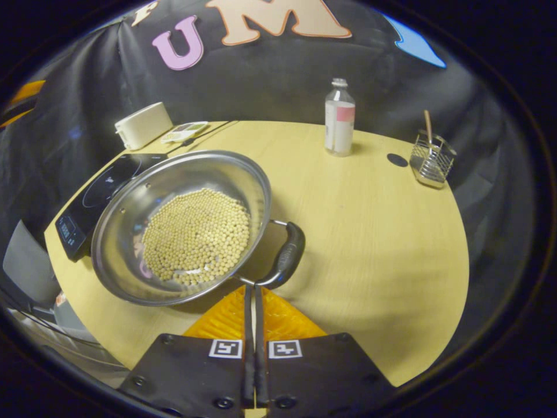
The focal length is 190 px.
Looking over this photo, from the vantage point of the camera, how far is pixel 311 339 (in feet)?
0.223

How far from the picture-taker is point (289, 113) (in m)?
0.525

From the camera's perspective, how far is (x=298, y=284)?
208 millimetres

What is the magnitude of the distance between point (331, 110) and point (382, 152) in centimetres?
18.9

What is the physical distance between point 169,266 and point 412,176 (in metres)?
0.494

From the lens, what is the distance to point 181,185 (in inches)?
11.12

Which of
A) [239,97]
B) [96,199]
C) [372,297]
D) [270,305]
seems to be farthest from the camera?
[239,97]

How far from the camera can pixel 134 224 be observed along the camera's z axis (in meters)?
0.232

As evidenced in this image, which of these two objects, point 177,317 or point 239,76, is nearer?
point 177,317

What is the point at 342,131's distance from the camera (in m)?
0.340

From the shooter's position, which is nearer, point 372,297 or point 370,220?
point 372,297

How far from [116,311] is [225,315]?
9.14 inches

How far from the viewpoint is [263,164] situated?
392 millimetres

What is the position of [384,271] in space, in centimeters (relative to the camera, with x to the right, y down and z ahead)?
(14.6, 9.2, 20.7)

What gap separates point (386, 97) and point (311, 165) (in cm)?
35.0

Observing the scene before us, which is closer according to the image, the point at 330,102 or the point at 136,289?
the point at 136,289

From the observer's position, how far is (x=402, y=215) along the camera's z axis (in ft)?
0.878

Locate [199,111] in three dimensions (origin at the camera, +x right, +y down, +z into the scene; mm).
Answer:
(-293, -439, 582)

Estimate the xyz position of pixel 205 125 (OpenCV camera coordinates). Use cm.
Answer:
(-25.4, -34.6, 56.9)

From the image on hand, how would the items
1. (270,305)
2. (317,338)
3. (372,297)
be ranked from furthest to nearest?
(372,297), (270,305), (317,338)

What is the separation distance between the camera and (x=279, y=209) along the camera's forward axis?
296 millimetres

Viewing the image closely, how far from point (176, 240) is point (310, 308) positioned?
0.672 feet
